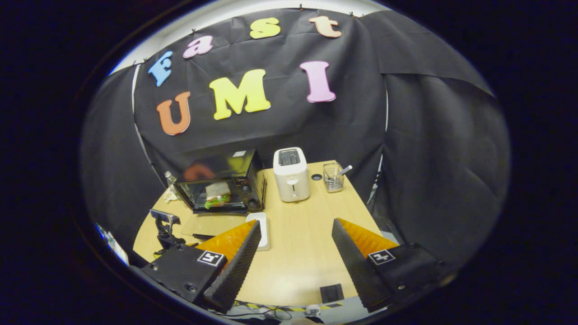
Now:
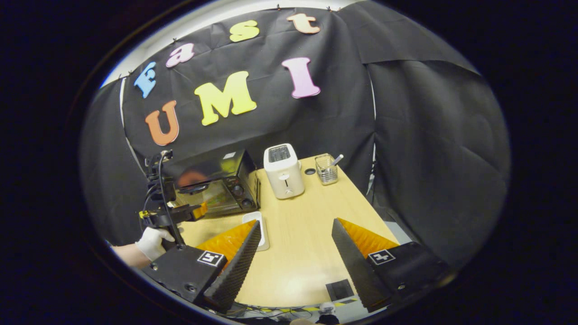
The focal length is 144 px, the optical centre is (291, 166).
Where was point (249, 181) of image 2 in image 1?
[256, 181]
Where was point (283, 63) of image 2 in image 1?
[302, 65]
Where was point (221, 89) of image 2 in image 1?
[236, 85]
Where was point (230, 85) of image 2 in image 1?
[246, 82]
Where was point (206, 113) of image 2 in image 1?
[219, 108]
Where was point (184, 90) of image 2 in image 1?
[199, 82]
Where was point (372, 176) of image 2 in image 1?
[375, 185]
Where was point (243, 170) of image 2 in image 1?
[252, 170]
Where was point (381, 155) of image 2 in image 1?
[387, 166]
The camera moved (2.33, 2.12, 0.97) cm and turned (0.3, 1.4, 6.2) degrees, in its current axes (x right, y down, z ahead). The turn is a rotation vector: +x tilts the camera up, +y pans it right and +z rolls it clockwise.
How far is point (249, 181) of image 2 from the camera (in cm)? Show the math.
Same point in image 1: (256, 181)
Lens distortion: small
With the camera's turn undone = (256, 181) rotated by (-0.3, -1.4, -6.2) degrees = (254, 186)
Disparity in x = 254 − 249 = 5 px, too small to triangulate
Depth ≈ 53.8 cm
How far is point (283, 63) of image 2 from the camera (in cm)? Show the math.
Same point in image 1: (302, 65)
Lens distortion: too large to triangulate
Depth ≈ 64.3 cm
